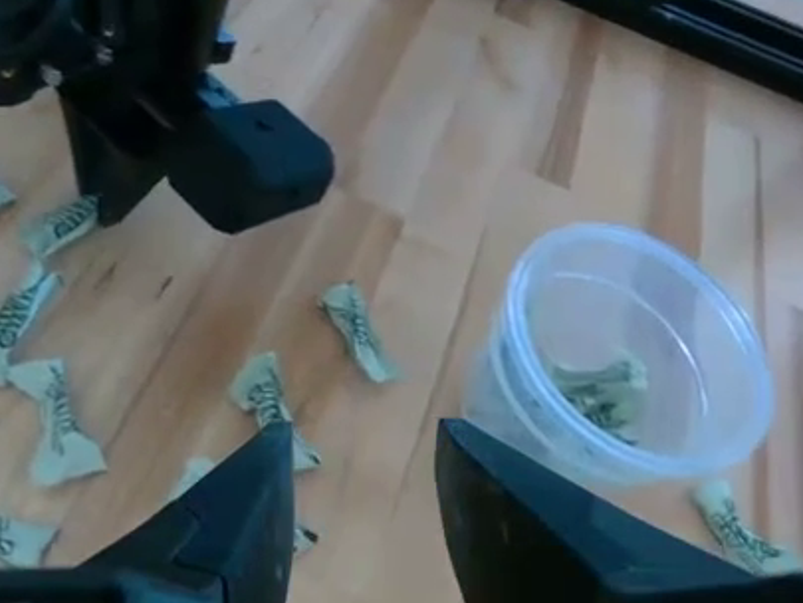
The approach-axis offset between the TCP and the cup seen at x=635, y=361 is 15.0 cm.
The left/right displacement of the cup seen at x=635, y=361 relative to the tool tip is 12.3 cm to the right.
